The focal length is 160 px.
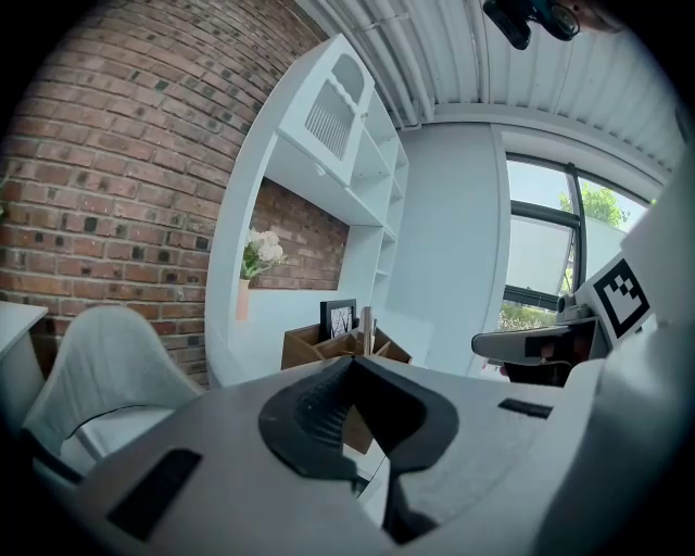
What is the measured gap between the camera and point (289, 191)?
0.686 metres

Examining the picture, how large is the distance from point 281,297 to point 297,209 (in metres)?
0.425

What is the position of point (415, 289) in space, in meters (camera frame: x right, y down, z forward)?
(0.540, 0.104, 1.269)

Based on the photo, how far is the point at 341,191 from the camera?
57.4 centimetres

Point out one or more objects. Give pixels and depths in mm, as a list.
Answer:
- container (316, 349): 200 mm

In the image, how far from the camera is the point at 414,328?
0.825 meters

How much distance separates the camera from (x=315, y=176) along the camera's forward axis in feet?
1.602

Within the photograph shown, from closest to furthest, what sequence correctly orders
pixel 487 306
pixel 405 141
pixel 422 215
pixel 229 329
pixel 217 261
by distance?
1. pixel 229 329
2. pixel 217 261
3. pixel 487 306
4. pixel 422 215
5. pixel 405 141

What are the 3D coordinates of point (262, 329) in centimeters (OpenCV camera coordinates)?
(-25.5, 15.7, 44.0)

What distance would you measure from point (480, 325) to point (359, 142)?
143.3cm

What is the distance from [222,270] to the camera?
0.342m

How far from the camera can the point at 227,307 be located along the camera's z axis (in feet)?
1.011

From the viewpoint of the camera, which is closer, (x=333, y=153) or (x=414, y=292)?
(x=333, y=153)

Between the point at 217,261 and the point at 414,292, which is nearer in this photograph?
the point at 217,261

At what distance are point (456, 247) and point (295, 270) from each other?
3.897 ft

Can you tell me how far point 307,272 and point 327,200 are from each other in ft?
1.307

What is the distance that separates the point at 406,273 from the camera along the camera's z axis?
131.1 centimetres

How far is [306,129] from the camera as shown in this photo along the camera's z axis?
337mm
